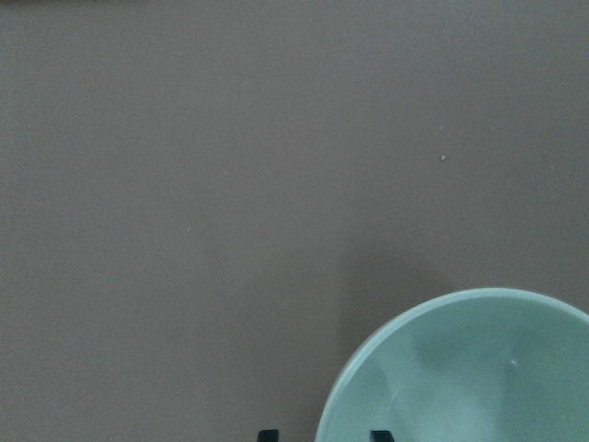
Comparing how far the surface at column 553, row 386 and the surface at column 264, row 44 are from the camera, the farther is the surface at column 264, row 44.
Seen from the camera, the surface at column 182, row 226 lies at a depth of 20.8 cm.
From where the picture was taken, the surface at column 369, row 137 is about 21.9 cm away.
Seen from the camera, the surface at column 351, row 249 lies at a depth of 21.1 cm.
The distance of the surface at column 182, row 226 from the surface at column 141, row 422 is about 9.2 cm.
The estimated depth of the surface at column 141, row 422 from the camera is 19.6 cm.
